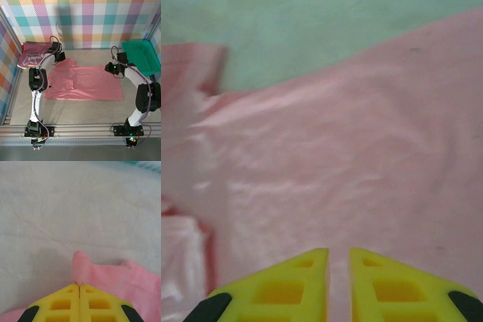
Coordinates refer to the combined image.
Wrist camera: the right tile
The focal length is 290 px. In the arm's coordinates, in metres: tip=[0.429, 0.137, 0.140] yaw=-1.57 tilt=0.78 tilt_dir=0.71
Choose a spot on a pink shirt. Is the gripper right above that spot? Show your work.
Pink shirt: pixel (395, 139)
Spot straight below the gripper: (435, 221)
Error right in the picture ≈ -0.027 m
Error up in the picture ≈ 0.059 m
Picture right, in the arm's axes = (cos(yaw), sin(yaw)) = (cos(-1.57), sin(-1.57)) = (0.001, -1.000)
Picture up, in the arm's axes = (-sin(yaw), cos(yaw)) = (1.000, 0.001)
Move = error right × picture right + error up × picture up = -0.027 × (0.001, -1.000) + 0.059 × (1.000, 0.001) = (0.059, 0.027) m
Target = tip + move = (0.429, 0.137) + (0.059, 0.027) = (0.488, 0.164) m
Distance to move = √(0.059² + 0.027²) = 0.065 m
Lined up (within 0.02 m)? 0.065 ≥ 0.02, so no
